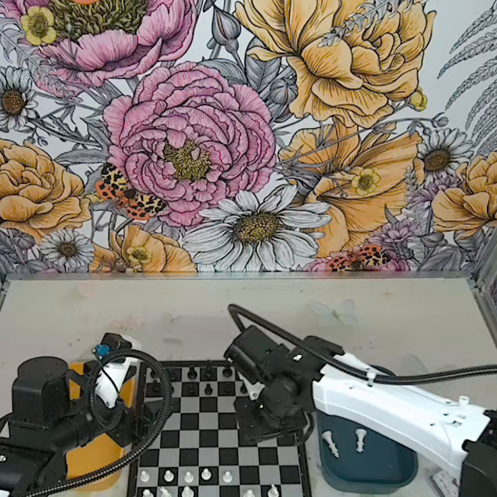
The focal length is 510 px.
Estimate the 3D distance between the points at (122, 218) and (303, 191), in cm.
40.2
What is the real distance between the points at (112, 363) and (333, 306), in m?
0.673
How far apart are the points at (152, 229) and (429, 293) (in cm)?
67.5
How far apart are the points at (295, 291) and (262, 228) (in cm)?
16.9
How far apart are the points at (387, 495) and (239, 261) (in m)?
0.628
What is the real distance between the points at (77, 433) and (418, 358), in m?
0.750
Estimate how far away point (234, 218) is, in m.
1.150
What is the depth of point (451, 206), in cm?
113.1
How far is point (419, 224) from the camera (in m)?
1.170
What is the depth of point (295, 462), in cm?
91.1
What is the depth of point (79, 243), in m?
1.209
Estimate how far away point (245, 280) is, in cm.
126.9
